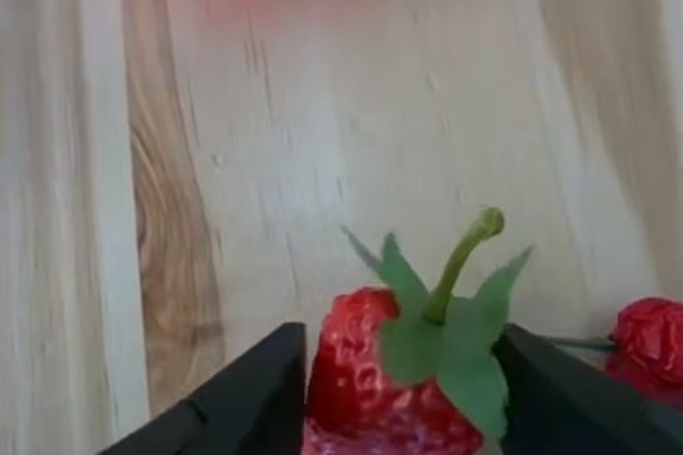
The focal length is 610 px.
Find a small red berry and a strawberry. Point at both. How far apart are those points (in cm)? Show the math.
Small red berry: pixel (678, 358), depth ≈ 9.8 cm
Strawberry: pixel (409, 383), depth ≈ 9.0 cm
Difference in the image plane ≈ 4.5 cm
Depth difference = 9.8 − 9.0 = 0.8 cm
Distance = √(difference in the image plane² + depth difference²) = √(4.5² + 0.8²) = 4.6 cm
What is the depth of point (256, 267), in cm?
11.7
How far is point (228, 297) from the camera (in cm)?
11.6
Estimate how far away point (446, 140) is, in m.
0.123
